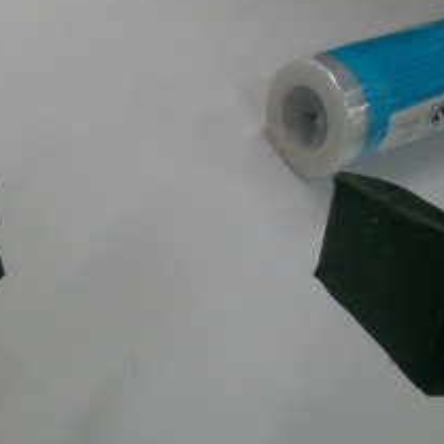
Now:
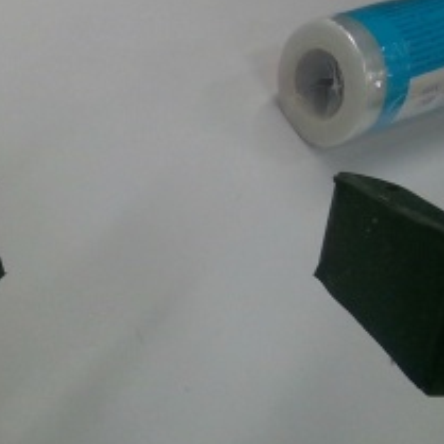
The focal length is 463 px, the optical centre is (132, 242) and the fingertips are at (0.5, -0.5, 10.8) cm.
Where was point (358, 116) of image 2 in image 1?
[342, 148]
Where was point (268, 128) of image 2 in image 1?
[258, 157]
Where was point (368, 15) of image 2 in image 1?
[349, 55]
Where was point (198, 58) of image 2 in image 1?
[191, 91]
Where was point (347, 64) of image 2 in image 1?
[329, 101]
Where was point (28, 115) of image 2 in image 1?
[27, 132]
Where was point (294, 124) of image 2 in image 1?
[282, 154]
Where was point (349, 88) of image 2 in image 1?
[332, 122]
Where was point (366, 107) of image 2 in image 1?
[349, 140]
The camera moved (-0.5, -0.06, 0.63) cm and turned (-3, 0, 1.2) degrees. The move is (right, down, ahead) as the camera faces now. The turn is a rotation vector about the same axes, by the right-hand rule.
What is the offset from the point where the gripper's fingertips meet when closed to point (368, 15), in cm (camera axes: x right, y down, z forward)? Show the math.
Match in image 1: (349, 55)
Lens distortion: small, but the point shifts too little to triangulate reliably
Depth by eye: about 20.1 cm
Right of the camera: about 10.4 cm
Down from the camera: about -10.0 cm
Offset = (right, down, depth) - fingertips = (10.4, -10.0, 20.1) - (0.5, -0.5, 10.8) = (9.9, -9.5, 9.3) cm
Would closing now pinch that exact spot? no
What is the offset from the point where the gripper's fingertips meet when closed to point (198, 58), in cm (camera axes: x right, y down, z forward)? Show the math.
Match in image 1: (191, 91)
Lens distortion: small
Corrected for the turn = (191, 91) rotated by (3, 0, -1.2) degrees = (189, 62)
Shift in x = 189 - 198 = -9 px, too small to triangulate
Depth by eye: about 26.1 cm
Right of the camera: about 3.8 cm
Down from the camera: about -10.5 cm
Offset = (right, down, depth) - fingertips = (3.8, -10.5, 26.1) - (0.5, -0.5, 10.8) = (3.3, -10.0, 15.3) cm
Would closing now pinch that exact spot? no
